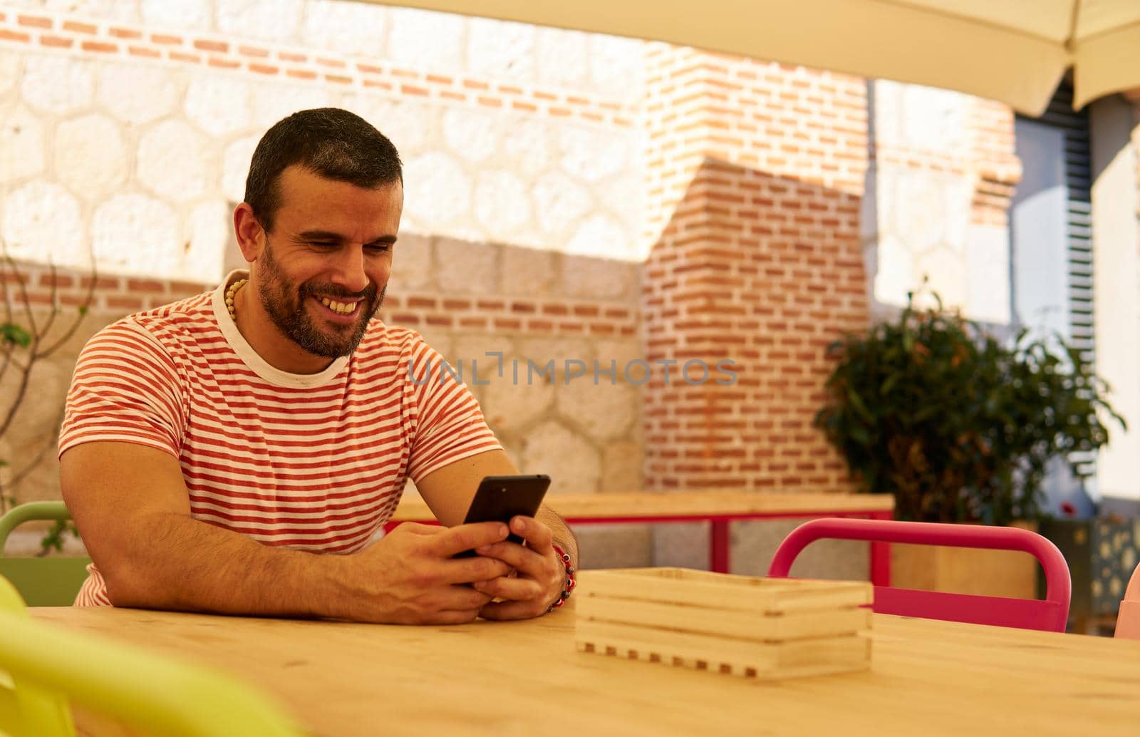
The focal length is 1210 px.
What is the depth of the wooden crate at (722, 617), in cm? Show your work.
Endpoints: (573, 611), (873, 636)
Real size ≈ 26.4 cm
Size in pixels = sqrt((873 - 573)^2 + (636 - 611)^2) = 301 px
Depth = focal length * real size / size in pixels = 1210 * 26.4 / 301 = 106.1 cm
